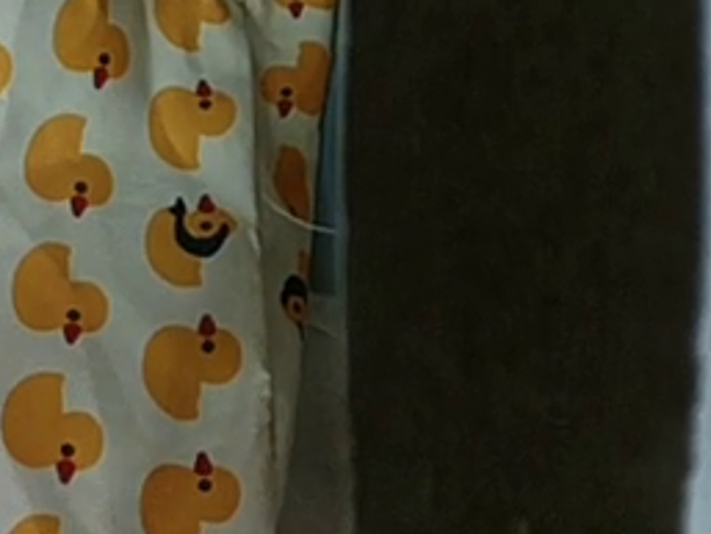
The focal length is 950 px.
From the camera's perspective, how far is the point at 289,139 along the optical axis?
0.563 feet

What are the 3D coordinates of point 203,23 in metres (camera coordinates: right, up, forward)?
(-0.027, 0.042, 0.163)

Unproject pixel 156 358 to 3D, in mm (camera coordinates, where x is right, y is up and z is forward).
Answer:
(-32, -15, 151)

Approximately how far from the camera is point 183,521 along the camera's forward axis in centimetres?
14.8

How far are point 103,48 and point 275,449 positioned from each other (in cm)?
7.2

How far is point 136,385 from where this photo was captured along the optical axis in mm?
150

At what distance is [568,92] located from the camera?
4.5 centimetres

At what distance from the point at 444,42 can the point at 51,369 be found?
11.8 cm

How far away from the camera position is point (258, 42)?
171mm

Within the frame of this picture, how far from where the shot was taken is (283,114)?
0.565 ft

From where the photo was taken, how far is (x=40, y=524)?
0.463 feet

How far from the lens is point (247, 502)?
0.152 meters

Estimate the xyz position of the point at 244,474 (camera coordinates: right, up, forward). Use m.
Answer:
(-0.018, -0.034, 0.153)

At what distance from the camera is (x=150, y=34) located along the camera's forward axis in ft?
0.520
